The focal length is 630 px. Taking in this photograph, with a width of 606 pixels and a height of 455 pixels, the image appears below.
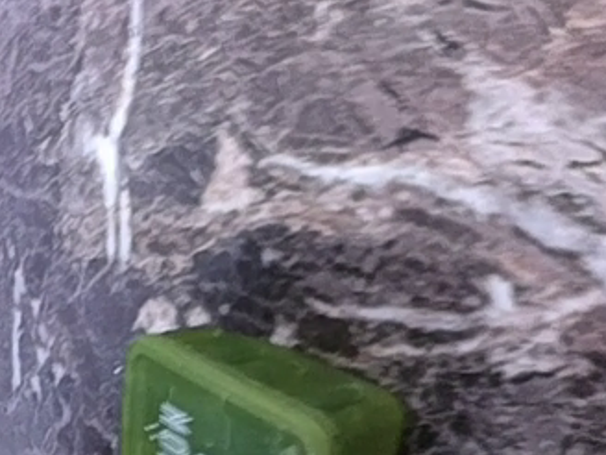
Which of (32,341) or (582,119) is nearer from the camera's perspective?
(582,119)

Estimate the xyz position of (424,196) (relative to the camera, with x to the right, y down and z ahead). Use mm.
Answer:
(17, -4, 89)

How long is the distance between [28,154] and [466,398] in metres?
0.135

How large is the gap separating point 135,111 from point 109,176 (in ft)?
0.054

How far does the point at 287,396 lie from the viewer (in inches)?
3.06

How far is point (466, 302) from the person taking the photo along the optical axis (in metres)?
0.084

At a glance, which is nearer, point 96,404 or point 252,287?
point 252,287

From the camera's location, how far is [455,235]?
8.6cm

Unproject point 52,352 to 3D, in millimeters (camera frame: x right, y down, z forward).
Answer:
(-67, 32, 158)

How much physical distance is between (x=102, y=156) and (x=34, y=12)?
61mm

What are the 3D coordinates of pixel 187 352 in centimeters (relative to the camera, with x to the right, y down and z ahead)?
(-1.7, 1.8, 8.8)

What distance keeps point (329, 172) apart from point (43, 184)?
0.095 metres

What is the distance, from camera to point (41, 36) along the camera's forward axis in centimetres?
16.1

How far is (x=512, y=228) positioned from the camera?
0.080 m

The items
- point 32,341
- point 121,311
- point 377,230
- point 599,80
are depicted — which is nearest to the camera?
point 599,80

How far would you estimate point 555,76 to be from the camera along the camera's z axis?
3.01 inches

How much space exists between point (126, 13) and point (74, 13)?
0.97 inches

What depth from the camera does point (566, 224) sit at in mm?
76

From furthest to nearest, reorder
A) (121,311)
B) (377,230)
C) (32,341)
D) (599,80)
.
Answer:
(32,341) → (121,311) → (377,230) → (599,80)

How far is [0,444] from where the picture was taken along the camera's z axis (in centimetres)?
18.7

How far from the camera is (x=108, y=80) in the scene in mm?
139

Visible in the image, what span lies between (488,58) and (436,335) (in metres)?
0.039
